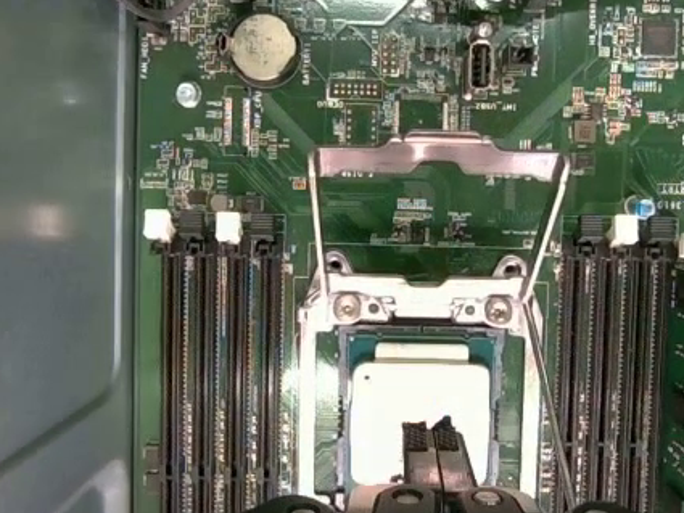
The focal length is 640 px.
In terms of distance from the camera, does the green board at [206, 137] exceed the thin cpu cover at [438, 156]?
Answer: Yes.
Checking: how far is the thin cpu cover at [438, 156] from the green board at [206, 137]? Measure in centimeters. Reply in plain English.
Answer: The distance of the thin cpu cover at [438, 156] from the green board at [206, 137] is about 8.7 centimeters.
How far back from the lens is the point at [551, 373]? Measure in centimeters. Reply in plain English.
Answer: Looking through the camera, the point at [551, 373] is about 19.8 centimeters away.
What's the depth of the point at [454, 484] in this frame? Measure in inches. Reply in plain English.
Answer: From the viewpoint of this photo, the point at [454, 484] is 4.9 inches away.
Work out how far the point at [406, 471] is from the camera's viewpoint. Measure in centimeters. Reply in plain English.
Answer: The point at [406, 471] appears at a camera distance of 13.5 centimeters.
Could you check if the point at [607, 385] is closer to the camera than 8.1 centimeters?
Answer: No.
